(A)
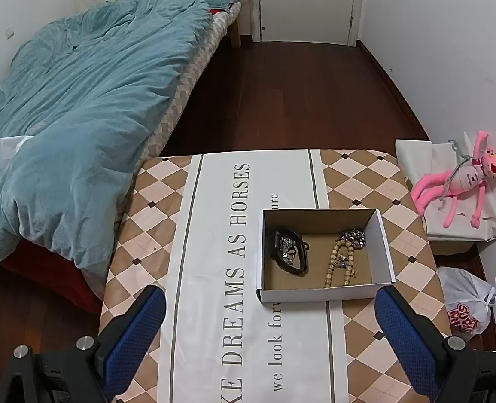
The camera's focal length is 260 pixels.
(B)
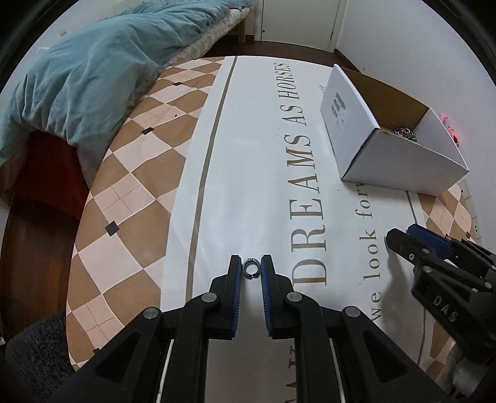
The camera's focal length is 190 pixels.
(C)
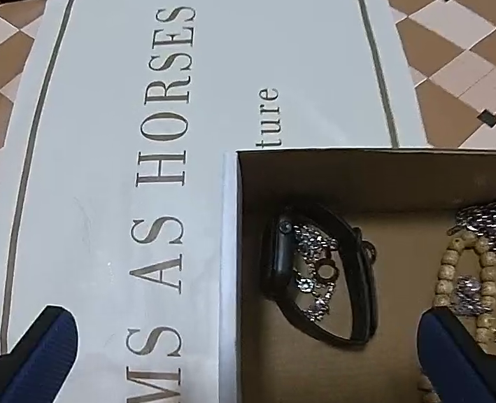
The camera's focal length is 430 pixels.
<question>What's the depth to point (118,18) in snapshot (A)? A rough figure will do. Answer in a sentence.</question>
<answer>The distance from the camera to point (118,18) in snapshot (A) is 121 centimeters.</answer>
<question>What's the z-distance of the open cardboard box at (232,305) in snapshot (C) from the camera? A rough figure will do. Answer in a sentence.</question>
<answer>The photo places the open cardboard box at (232,305) in snapshot (C) at a depth of 14 centimeters.</answer>
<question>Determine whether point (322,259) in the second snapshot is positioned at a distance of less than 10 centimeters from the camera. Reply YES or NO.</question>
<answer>NO</answer>
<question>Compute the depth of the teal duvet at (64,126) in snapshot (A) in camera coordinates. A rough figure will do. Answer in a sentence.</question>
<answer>The estimated depth of the teal duvet at (64,126) in snapshot (A) from the camera is 40 centimeters.</answer>
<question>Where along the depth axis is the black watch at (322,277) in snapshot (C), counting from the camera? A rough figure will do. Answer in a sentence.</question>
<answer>From the lens, the black watch at (322,277) in snapshot (C) is about 21 centimeters away.</answer>
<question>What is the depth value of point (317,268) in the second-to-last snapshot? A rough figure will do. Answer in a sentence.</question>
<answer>Seen from the camera, point (317,268) in the second-to-last snapshot lies at a depth of 13 centimeters.</answer>
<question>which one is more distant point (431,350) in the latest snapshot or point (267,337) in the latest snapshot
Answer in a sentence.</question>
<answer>Of point (431,350) in the latest snapshot and point (267,337) in the latest snapshot, the one farther from the camera is point (267,337) in the latest snapshot.</answer>
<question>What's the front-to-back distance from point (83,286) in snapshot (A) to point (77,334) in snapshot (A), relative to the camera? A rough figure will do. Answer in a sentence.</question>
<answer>The range offset of point (77,334) in snapshot (A) beyond point (83,286) in snapshot (A) is 27 centimeters.</answer>
